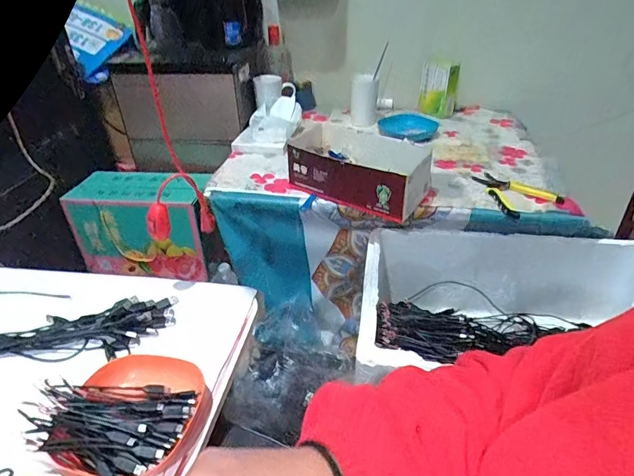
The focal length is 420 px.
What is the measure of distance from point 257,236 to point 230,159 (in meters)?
0.208

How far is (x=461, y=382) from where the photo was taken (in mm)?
349

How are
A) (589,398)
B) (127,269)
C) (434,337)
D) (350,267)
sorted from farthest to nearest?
(127,269)
(350,267)
(434,337)
(589,398)

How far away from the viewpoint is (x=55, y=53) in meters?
0.969

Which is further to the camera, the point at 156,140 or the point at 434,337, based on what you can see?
the point at 156,140

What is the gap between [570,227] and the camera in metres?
0.772

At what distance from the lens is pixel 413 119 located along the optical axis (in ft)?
3.573

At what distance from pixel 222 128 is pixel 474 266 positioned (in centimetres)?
64.8

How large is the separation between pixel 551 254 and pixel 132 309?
2.459 feet

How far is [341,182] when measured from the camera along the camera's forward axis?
776 mm

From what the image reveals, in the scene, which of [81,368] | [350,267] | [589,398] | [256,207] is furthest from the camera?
[350,267]

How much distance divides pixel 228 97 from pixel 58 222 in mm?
501

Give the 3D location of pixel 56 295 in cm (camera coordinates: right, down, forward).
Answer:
(-38.5, 8.5, 62.4)

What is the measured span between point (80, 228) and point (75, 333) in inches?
21.12

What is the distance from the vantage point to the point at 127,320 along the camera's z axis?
566 mm

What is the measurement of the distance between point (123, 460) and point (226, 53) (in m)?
0.974

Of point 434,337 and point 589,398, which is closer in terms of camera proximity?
point 589,398

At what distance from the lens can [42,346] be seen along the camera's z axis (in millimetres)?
546

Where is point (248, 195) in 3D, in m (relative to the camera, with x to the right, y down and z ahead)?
(-0.133, -0.083, 0.824)

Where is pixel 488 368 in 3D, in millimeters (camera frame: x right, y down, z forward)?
(144, 110, 356)

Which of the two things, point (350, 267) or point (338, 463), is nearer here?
point (338, 463)

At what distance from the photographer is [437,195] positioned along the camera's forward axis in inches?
31.59

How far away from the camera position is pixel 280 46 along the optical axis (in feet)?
3.820
